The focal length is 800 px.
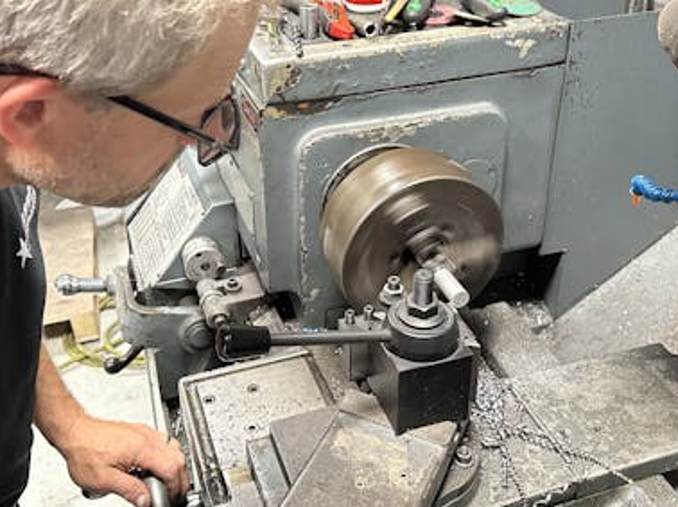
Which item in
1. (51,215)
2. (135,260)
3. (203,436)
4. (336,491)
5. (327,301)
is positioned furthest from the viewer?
(51,215)

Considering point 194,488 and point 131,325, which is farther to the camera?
point 131,325

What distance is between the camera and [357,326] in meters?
0.86

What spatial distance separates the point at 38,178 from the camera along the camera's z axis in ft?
2.14

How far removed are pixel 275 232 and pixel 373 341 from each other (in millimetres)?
361

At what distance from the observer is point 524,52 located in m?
1.14

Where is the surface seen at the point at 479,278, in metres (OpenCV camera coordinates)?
(0.20, 0.03, 1.15)

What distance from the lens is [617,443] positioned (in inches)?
36.4

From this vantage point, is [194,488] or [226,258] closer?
[194,488]

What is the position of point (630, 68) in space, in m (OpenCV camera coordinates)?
(0.45, -0.28, 1.22)

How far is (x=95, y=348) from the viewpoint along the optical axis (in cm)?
228

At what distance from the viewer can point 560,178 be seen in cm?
128

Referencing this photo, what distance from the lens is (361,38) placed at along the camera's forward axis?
3.62 ft

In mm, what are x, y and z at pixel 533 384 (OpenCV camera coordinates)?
(239, 160, 1001)

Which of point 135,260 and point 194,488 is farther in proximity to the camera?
point 135,260

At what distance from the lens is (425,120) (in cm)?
113

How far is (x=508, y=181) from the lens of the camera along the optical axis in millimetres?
1243

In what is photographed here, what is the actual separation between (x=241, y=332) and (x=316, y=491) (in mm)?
178

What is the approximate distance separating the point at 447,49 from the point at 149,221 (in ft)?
2.39

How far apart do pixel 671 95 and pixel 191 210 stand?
32.3 inches

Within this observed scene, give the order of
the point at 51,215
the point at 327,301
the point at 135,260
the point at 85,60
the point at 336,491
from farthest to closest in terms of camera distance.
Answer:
the point at 51,215 > the point at 135,260 > the point at 327,301 > the point at 336,491 > the point at 85,60

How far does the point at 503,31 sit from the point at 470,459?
599 mm

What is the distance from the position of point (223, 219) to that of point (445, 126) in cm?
43
